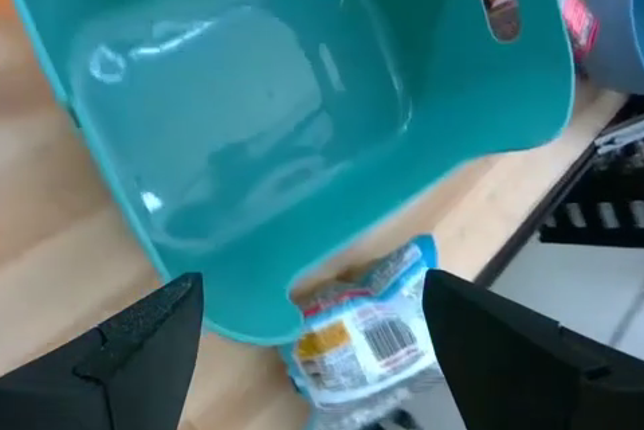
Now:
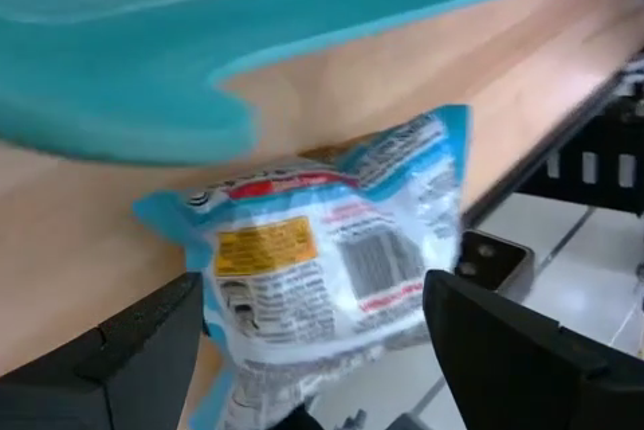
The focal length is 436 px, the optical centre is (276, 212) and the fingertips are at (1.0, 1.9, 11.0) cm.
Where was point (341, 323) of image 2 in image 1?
[370, 376]
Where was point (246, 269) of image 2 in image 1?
[312, 353]
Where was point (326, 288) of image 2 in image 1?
[358, 358]
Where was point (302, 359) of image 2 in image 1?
[350, 399]
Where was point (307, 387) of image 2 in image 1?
[360, 417]
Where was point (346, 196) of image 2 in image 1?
[363, 304]
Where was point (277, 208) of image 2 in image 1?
[324, 318]
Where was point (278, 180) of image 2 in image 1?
[323, 302]
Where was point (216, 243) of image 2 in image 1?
[296, 342]
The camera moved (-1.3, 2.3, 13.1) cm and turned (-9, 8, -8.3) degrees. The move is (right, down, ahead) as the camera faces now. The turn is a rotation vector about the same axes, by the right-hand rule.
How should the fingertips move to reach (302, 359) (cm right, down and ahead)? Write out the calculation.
Same point in image 1: (350, 399)
Lens distortion: small, but there's too little parallax to triangulate reliably
Depth: about 14.2 cm
Right of the camera = (x - centre x) * depth / focal length = (302 - 276) * 14.2 / 436 = 0.8 cm
Down from the camera = (y - centre y) * depth / focal length = (359 - 212) * 14.2 / 436 = 4.8 cm
From the fingertips = (right, down, depth) - fingertips = (0.8, 4.8, 14.2) - (1.0, 1.9, 11.0) = (-0.2, 2.9, 3.2) cm
Would the fingertips close on that exact spot? no
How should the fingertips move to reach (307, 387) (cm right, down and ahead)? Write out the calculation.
Same point in image 1: (360, 417)
Lens distortion: small
Without the rotation = (360, 417) rotated by (9, -8, 8.3) degrees = (272, 342)
Parallax in y = 342 - 387 = -45 px
Pixels from centre = 342 - 212 = 130 px
Depth = (focal length * move down - pixels from centre * move ahead) / parallax = (436 * 2.3 - 130 * 13.1) / (-45) = (1002.8 - 1703) / (-45) = -700.2 / (-45) = 15.6 cm
Right of the camera = (x - centre x) * depth / focal length = (307 - 276) * 15.6 / 436 = 1.1 cm
Down from the camera = (y - centre y) * depth / focal length = (387 - 212) * 15.6 / 436 = 6.3 cm
From the fingertips = (right, down, depth) - fingertips = (1.1, 6.3, 15.6) - (1.0, 1.9, 11.0) = (0.1, 4.4, 4.6) cm
Would the fingertips close on that exact spot? no
